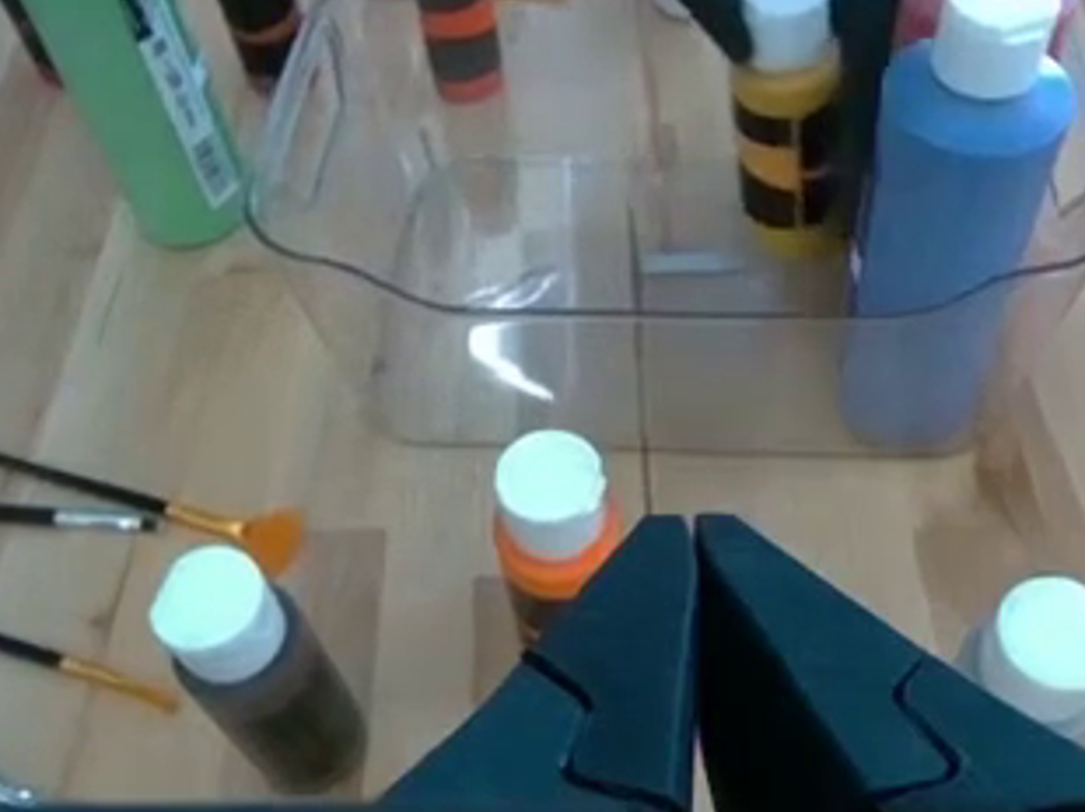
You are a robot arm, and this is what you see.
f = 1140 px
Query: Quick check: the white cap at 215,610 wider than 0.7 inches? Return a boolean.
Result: True
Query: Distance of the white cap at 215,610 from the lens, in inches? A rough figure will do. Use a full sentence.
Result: Along the camera's viewing axis, the white cap at 215,610 is 10 inches out.
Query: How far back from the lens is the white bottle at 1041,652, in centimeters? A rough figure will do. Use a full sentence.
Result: From the lens, the white bottle at 1041,652 is about 24 centimeters away.
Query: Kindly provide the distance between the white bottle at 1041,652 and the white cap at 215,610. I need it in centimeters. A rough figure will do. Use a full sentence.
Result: The 3D distance between the white bottle at 1041,652 and the white cap at 215,610 comes to 19 centimeters.
